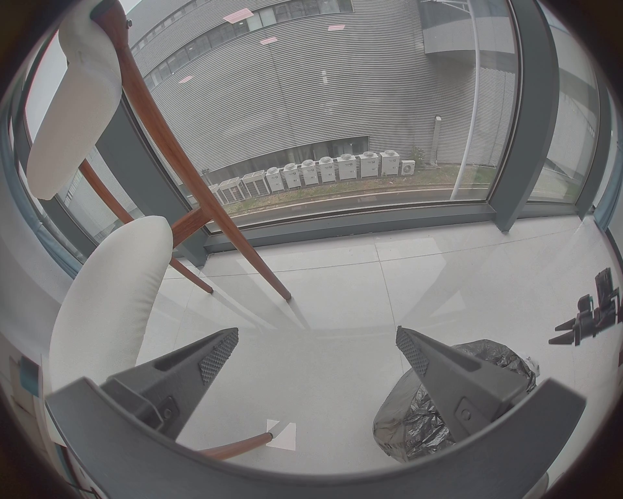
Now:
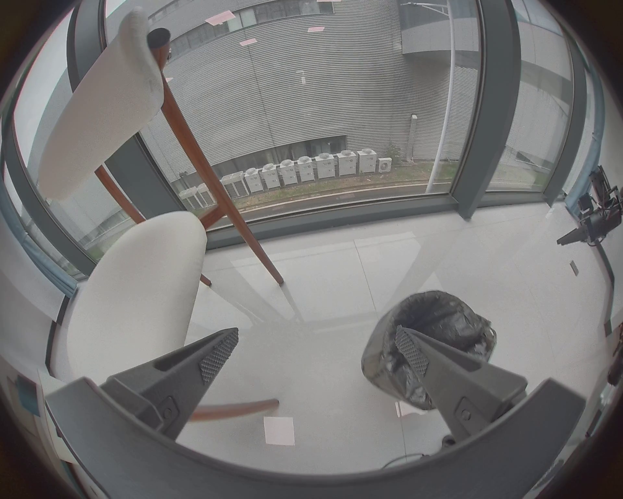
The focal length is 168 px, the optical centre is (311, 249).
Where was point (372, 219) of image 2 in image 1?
[399, 227]
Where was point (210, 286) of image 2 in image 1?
[212, 293]
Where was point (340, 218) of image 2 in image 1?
[363, 224]
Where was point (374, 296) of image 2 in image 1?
[398, 324]
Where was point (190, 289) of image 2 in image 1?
[127, 342]
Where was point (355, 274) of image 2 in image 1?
[376, 295]
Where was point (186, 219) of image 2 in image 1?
[150, 228]
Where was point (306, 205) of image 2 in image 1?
[323, 207]
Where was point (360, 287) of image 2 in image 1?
[381, 312]
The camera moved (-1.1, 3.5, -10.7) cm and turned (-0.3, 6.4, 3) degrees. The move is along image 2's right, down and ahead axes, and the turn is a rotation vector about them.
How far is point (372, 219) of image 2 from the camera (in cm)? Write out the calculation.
Same point in image 1: (399, 227)
Lens distortion: too large to triangulate
Depth: about 75.9 cm
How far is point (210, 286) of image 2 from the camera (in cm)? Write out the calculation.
Same point in image 1: (212, 293)
Lens distortion: too large to triangulate
Depth: about 66.2 cm
